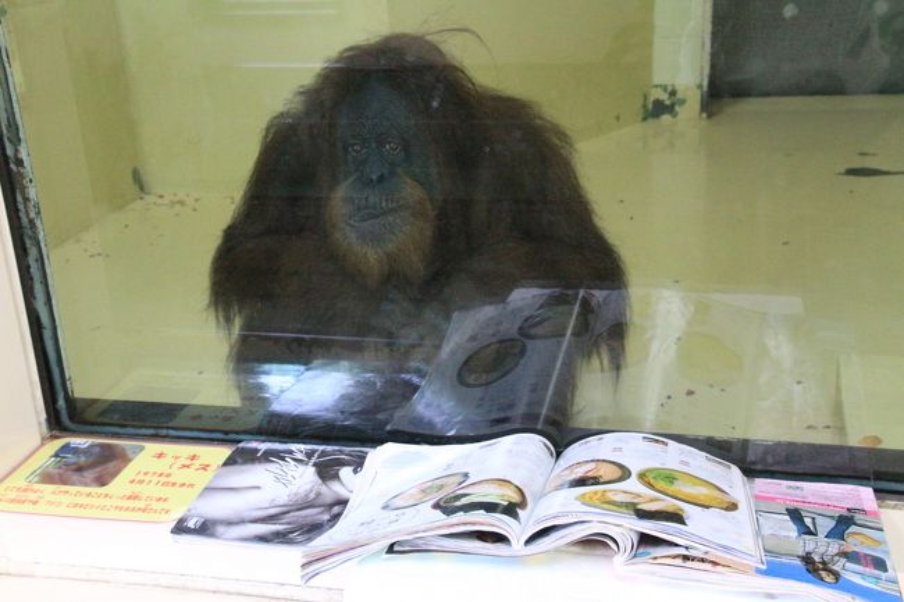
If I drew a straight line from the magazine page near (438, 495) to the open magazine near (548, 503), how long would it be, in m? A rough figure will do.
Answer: 0.1 m
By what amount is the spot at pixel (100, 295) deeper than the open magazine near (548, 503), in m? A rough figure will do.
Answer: 0.4 m
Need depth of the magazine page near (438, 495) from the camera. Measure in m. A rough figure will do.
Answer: 1.4 m
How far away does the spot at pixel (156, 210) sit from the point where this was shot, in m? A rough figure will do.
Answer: 1.8 m
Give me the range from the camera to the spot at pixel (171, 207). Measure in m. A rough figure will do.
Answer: 1.8 m
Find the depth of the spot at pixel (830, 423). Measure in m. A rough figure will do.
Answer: 1.6 m
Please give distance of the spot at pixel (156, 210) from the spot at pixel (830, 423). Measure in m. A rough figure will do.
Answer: 0.9 m
